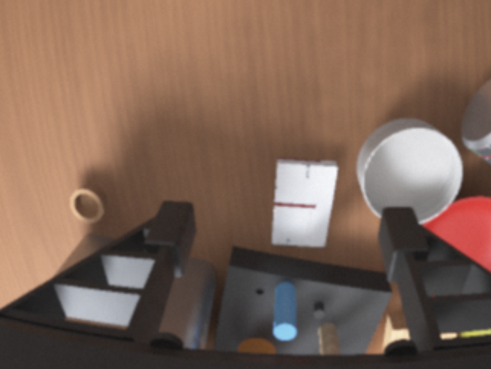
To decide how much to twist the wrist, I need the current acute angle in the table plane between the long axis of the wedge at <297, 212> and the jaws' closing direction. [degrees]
87

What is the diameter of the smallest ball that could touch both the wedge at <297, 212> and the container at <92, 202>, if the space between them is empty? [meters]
0.146

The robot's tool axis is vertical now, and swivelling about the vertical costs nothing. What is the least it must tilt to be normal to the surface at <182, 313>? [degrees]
90

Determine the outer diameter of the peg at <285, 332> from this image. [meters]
0.017

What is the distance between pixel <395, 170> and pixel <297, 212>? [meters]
0.086

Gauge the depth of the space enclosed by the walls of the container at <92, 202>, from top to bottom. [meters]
0.012

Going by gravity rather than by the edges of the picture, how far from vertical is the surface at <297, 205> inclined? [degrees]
81

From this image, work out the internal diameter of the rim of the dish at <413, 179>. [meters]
0.077

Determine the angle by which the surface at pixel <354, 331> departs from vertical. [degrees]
90

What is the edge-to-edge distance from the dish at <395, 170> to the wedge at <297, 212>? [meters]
0.017

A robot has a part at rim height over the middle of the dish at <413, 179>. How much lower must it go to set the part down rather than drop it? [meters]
0.024

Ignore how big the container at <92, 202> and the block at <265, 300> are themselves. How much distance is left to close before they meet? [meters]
0.116

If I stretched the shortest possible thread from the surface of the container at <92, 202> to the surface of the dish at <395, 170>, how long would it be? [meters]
0.214

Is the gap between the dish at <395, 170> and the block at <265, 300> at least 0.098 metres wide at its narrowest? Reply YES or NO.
NO

